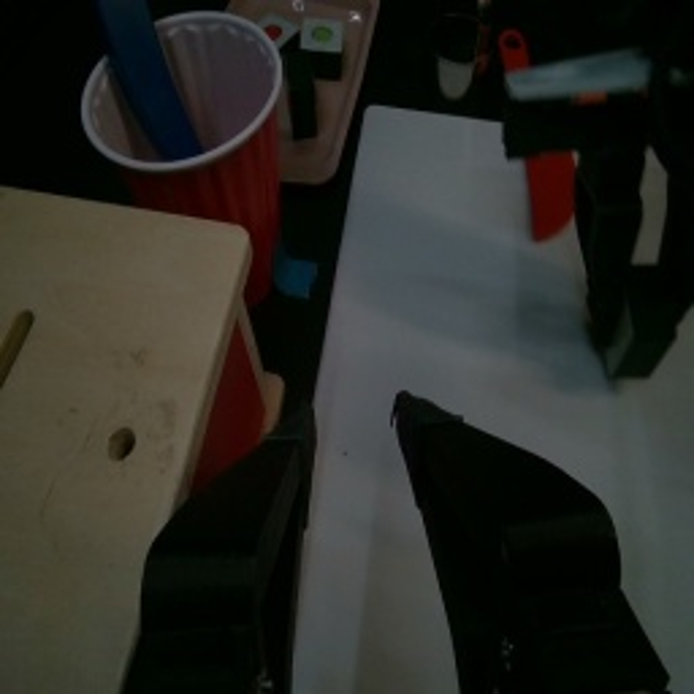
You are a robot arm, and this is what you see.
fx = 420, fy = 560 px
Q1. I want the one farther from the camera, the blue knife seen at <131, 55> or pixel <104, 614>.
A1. the blue knife seen at <131, 55>

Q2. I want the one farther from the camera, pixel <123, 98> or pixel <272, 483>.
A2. pixel <123, 98>

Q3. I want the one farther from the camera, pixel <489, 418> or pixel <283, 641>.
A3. pixel <489, 418>

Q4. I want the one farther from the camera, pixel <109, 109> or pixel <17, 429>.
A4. pixel <109, 109>

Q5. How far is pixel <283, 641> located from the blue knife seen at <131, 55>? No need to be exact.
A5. 8in

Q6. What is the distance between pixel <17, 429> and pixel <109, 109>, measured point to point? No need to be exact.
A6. 5in

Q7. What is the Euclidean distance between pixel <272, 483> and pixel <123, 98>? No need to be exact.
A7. 8in

